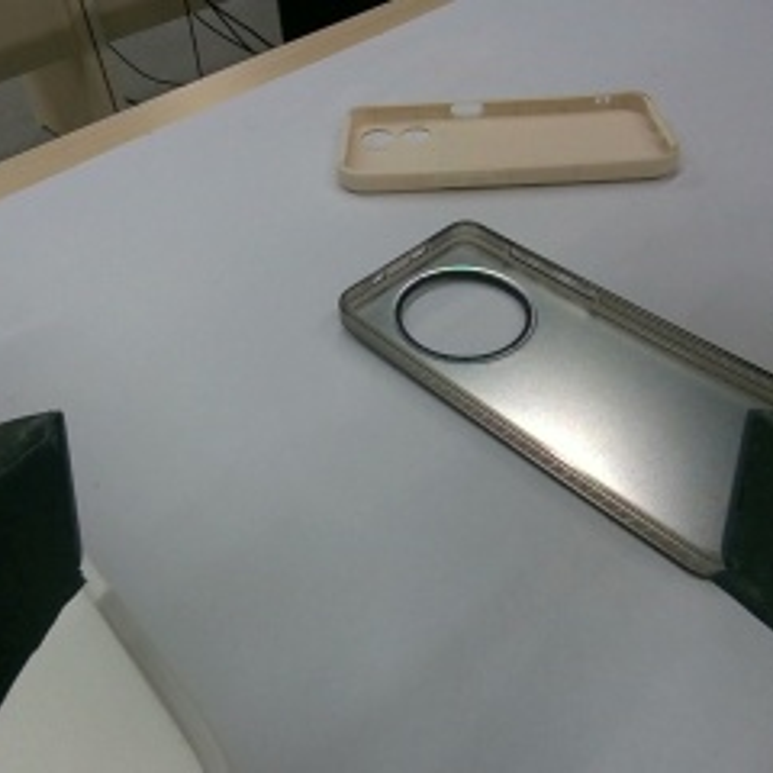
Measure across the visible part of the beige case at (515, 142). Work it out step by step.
True size ≈ 17.1 cm
Endpoints: (344, 151), (672, 134)
Apparent size = sqrt((672 - 344)^2 + (151 - 134)^2) = 328 px
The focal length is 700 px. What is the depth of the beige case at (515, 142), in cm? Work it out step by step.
Depth = focal length * true size / apparent size = 700 * 17.1 / 328 = 36.5 cm
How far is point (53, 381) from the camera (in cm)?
28.1
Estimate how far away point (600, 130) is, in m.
0.379
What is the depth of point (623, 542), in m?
0.208
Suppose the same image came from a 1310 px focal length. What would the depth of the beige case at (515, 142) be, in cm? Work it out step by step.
Depth = focal length * true size / apparent size = 1310 * 17.1 / 328 = 68.3 cm
